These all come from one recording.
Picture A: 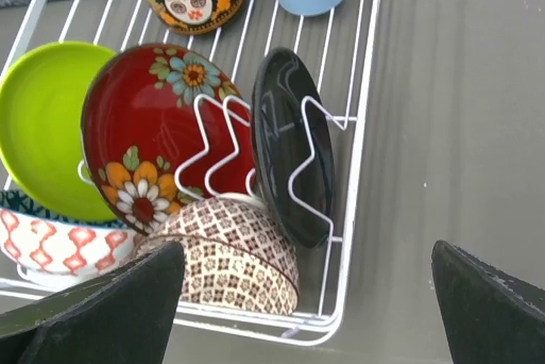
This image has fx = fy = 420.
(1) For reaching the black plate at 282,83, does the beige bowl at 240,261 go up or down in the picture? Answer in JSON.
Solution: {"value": "up"}
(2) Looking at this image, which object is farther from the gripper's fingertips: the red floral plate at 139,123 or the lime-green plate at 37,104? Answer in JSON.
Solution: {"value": "lime-green plate"}
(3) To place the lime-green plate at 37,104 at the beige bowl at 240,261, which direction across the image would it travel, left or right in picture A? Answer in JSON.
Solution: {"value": "right"}
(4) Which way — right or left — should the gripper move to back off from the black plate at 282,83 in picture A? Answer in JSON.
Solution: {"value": "right"}
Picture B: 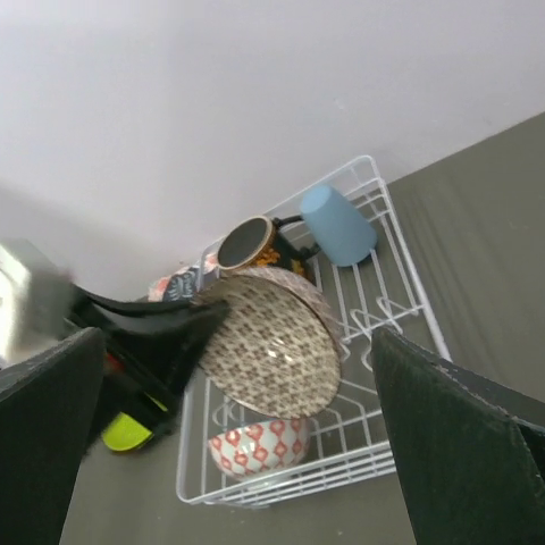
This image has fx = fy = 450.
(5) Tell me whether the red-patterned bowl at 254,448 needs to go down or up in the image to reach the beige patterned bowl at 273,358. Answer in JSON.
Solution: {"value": "up"}
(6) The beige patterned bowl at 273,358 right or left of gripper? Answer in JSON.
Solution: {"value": "right"}
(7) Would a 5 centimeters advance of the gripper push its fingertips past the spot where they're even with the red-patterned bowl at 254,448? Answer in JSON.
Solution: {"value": false}
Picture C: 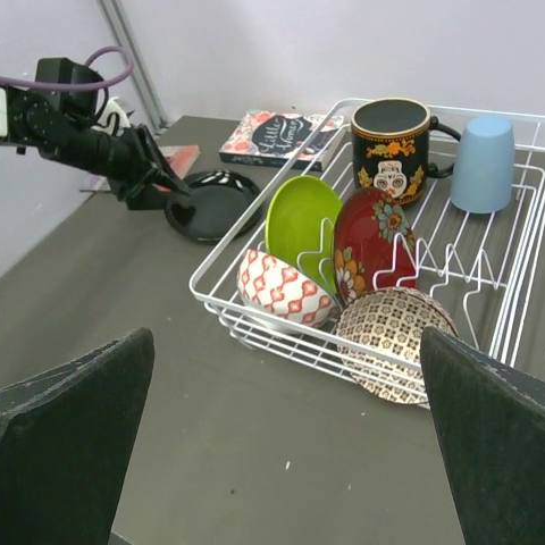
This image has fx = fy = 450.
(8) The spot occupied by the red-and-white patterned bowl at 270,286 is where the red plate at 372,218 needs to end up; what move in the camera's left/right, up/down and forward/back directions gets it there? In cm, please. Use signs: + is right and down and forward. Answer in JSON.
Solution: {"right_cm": -11, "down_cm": 7, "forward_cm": -7}
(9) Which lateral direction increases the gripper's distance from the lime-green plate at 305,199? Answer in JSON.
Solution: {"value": "left"}
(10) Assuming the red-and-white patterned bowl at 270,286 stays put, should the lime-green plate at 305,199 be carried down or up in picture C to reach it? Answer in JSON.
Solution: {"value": "down"}
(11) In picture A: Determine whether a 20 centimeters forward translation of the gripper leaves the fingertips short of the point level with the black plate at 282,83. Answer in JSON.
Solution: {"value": false}
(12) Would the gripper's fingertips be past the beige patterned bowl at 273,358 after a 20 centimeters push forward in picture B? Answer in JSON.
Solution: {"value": true}
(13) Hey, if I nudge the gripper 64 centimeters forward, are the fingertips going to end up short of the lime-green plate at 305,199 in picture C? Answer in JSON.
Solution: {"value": false}
